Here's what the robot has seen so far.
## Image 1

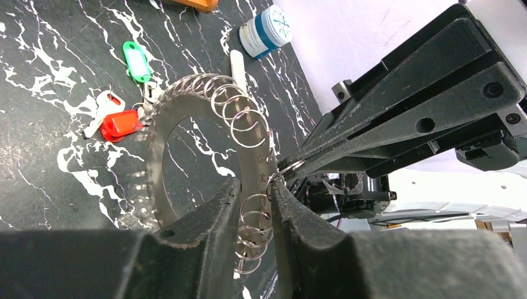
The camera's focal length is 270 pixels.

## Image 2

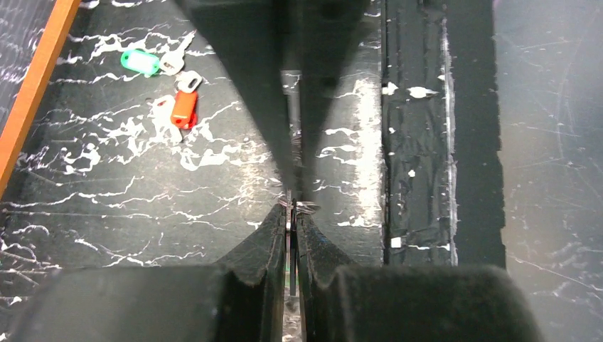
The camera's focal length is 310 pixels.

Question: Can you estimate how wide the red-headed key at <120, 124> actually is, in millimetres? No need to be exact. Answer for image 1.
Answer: 24 millimeters.

